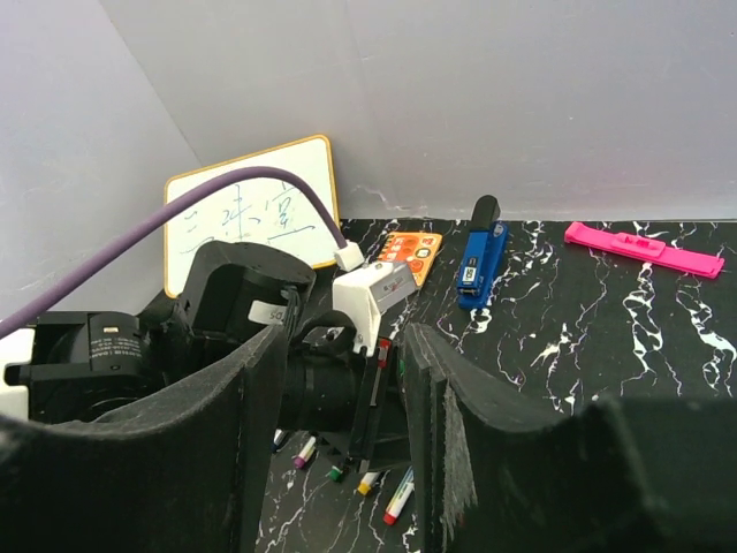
Is the separation between the spot at pixel (494, 228) and the camera under 110 centimetres?

yes

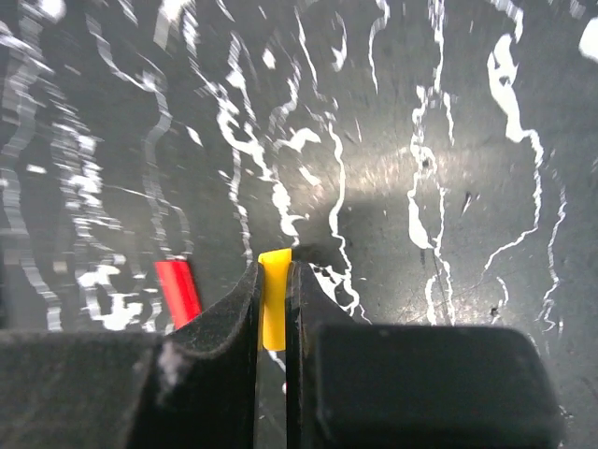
Is the separation between the spot at pixel (461, 253) and the camera under 40 centimetres?

yes

